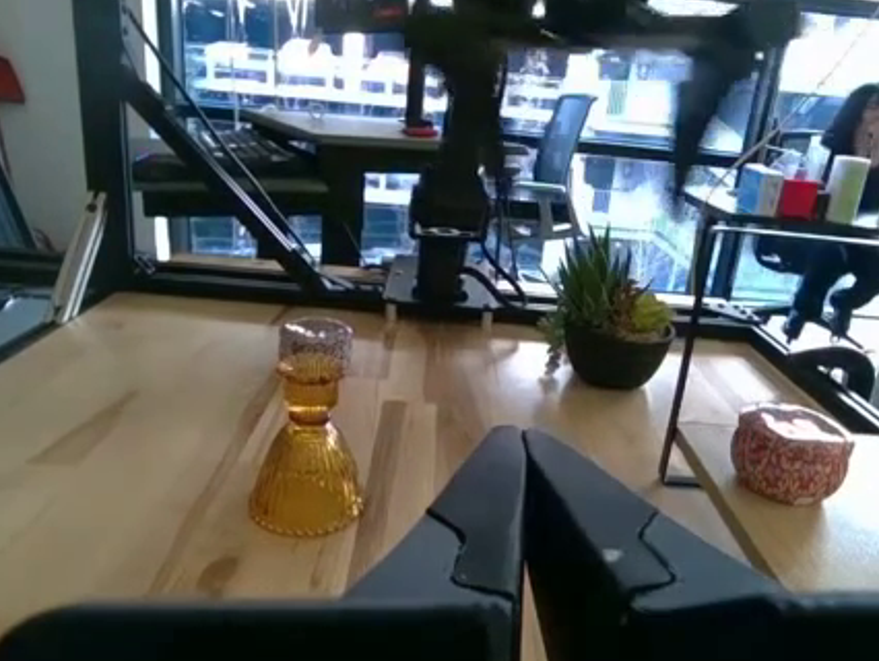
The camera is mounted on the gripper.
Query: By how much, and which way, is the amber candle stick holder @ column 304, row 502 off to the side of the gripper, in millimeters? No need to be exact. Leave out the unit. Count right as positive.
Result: -103
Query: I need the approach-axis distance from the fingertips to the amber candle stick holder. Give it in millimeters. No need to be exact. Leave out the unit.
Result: 230
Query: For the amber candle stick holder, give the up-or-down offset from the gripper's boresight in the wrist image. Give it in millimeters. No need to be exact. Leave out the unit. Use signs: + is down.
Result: 167
